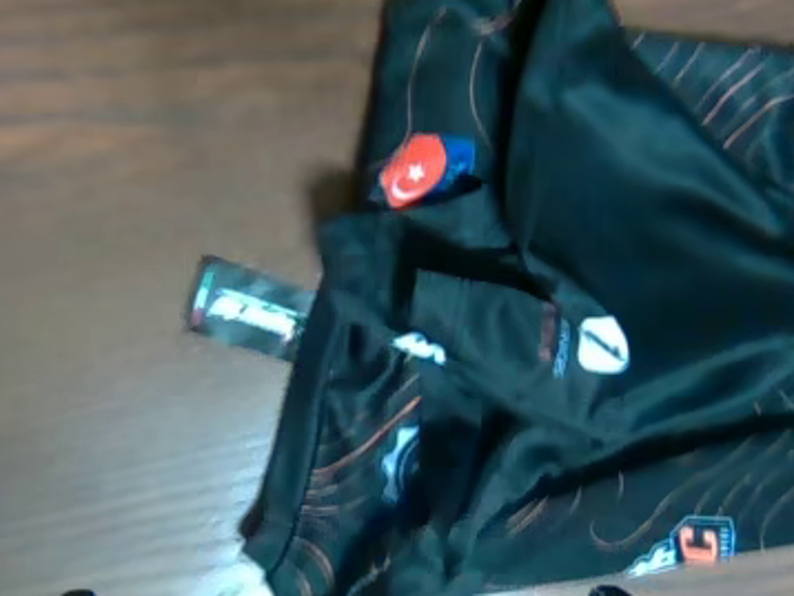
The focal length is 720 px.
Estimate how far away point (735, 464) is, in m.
0.318
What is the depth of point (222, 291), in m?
0.287
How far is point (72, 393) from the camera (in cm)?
28.5
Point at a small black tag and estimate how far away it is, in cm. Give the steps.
Location: (247, 311)
Edges: (194, 291), (303, 327)
Span in pixels = √((303 - 194)² + (327 - 291)²) = 115 px
Real span ≈ 4.6 cm
Distance from the camera = focal length · real span / span in pixels = 720 · 4.6 / 115 = 28.8 cm
